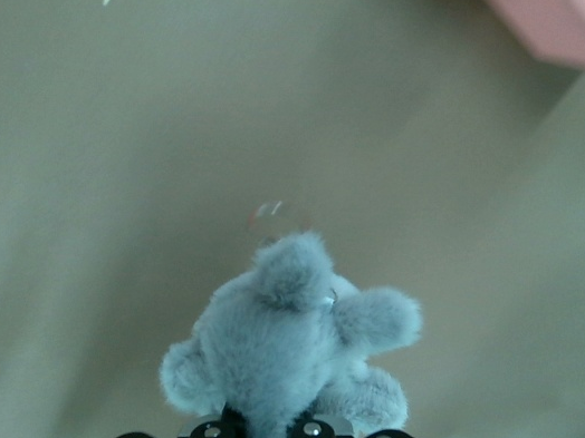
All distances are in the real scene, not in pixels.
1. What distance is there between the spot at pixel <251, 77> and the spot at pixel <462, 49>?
16.5 centimeters.
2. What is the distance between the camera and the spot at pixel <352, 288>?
14.7 centimeters.
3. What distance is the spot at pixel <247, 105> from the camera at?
32.8 centimeters.
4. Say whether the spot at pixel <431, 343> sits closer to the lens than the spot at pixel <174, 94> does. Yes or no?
No.
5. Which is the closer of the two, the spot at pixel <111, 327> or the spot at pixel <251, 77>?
The spot at pixel <251, 77>.
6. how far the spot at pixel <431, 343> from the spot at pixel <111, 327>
31.7 centimeters.
